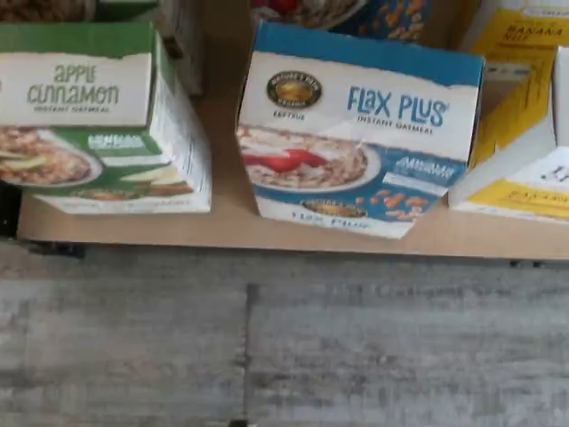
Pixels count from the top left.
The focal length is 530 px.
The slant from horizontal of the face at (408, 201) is 83 degrees.
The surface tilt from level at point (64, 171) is 86 degrees.
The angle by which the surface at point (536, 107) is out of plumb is 0 degrees.
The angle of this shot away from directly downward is 10 degrees.
